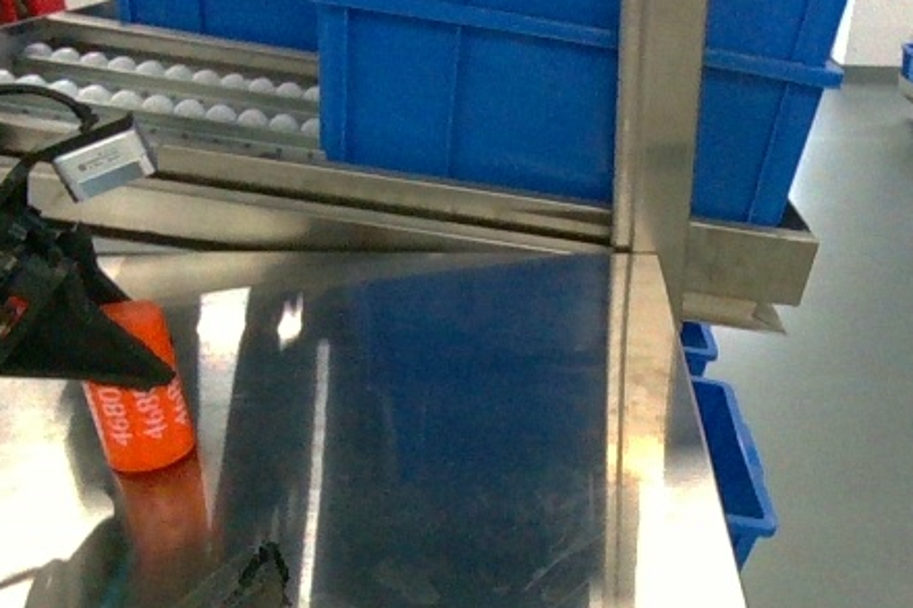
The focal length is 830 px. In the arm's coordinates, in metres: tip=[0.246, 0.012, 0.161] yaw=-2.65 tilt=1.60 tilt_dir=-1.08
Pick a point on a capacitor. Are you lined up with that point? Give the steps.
Capacitor: at (142, 422)
Where the gripper would land if lowered vertically: below the picture
Error right in the picture ≈ -0.223 m
Error up in the picture ≈ 0.286 m
Picture right, in the arm's axes = (cos(yaw), sin(yaw)) = (cos(-2.65), sin(-2.65)) = (-0.882, -0.472)
Picture up, in the arm's axes = (-sin(yaw), cos(yaw)) = (0.472, -0.882)
Move = error right × picture right + error up × picture up = -0.223 × (-0.882, -0.472) + 0.286 × (0.472, -0.882) = (0.332, -0.147) m
Goal = tip + move = (0.246, 0.012) + (0.332, -0.147) = (0.578, -0.135) m
Distance to move = √(0.332² + (-0.147)²) = 0.363 m
Lined up (within 0.02 m)? 0.363 ≥ 0.02, so no
